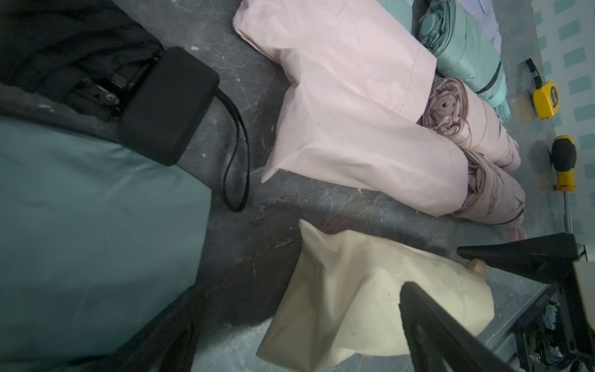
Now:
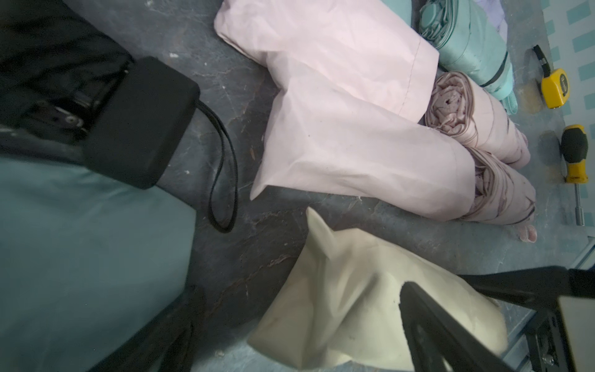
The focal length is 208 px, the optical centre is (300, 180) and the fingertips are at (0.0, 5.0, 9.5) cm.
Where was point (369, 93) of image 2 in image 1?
[372, 92]
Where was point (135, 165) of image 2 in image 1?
[163, 142]
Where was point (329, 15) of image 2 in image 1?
[337, 20]
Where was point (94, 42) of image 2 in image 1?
[132, 31]
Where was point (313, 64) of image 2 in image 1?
[321, 62]
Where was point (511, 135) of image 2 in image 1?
[502, 139]
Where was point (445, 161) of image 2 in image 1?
[440, 158]
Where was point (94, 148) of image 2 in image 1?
[128, 123]
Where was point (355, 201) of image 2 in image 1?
[356, 194]
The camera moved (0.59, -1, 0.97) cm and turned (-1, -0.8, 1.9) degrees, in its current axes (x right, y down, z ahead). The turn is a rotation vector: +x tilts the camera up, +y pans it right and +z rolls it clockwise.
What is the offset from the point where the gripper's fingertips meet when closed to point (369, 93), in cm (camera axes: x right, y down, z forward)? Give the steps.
Same point in image 1: (372, 92)
Lens distortion: small
With the camera's turn undone = (372, 92) rotated by (1, 0.8, -1.9) degrees = (373, 85)
Disparity in y = 85 - 93 = -8 px, too small to triangulate
Depth ≈ 16.3 cm
Right of the camera ≈ 5.4 cm
Down from the camera ≈ -6.4 cm
From the fingertips = (right, down, depth) - fingertips = (5.4, -6.4, 16.3) - (0.0, 5.0, 9.5) = (5.4, -11.4, 6.8) cm
Is that point where the fingertips would close? no
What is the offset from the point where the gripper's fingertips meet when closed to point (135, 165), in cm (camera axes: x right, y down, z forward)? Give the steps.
Same point in image 1: (163, 142)
Lens distortion: small
With the camera's turn undone = (163, 142) rotated by (1, 0.8, -1.9) degrees = (165, 143)
Disparity in x = 165 - 135 = 30 px
Pixels from centre = 165 - 300 = -135 px
Depth = (focal length * move right - pixels from centre * move ahead) / disparity = (208 * 0.59 - (-135) * 0.97) / 30 = (122.72 - (-130.95)) / 30 = 253.67 / 30 = 8.5 cm
Right of the camera = (x - centre x) * depth / focal length = (135 - 300) * 8.5 / 208 = -6.7 cm
Down from the camera = (y - centre y) * depth / focal length = (165 - 180) * 8.5 / 208 = -0.6 cm
From the fingertips = (right, down, depth) - fingertips = (-6.7, -0.6, 8.5) - (0.0, 5.0, 9.5) = (-6.7, -5.6, -1.0) cm
Is that point where the fingertips would close? no
